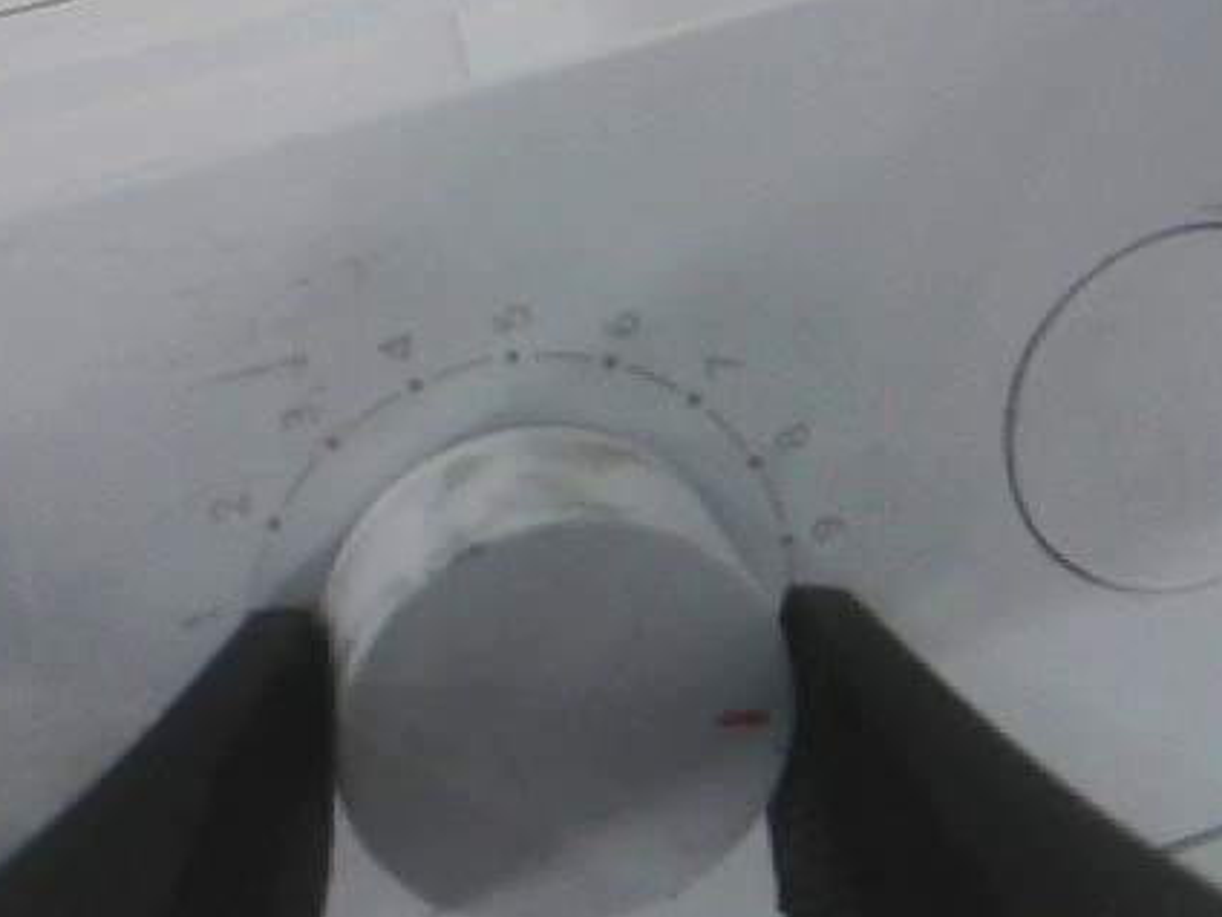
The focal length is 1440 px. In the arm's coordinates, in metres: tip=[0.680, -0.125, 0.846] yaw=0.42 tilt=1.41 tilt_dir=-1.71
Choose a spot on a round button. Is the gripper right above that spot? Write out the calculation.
Round button: pixel (1185, 402)
Going straight down, the gripper lands at: (520, 708)
Gap right in the picture ≈ -0.008 m, ignoring height (the point only appears right of the landing spot because of the viewpoint)
Gap up in the picture ≈ -0.002 m
Picture right, in the arm's axes = (cos(yaw), sin(yaw)) = (cos(0.42), sin(0.42)) = (0.913, 0.408)
Picture up, in the arm's axes = (-sin(yaw), cos(yaw)) = (-0.408, 0.913)
Move = gap right * picture right + gap up * picture up = -0.008 * (0.913, 0.408) + (-0.002) * (-0.408, 0.913) = (-0.006, -0.005) m
New position = tip + move = (0.680, -0.125) + (-0.006, -0.005) = (0.674, -0.130) m
Length of the move = sqrt((-0.006)^2 + (-0.005)^2) = 0.008 m
Lined up (within 0.02 m)? 0.008 < 0.02, so yes
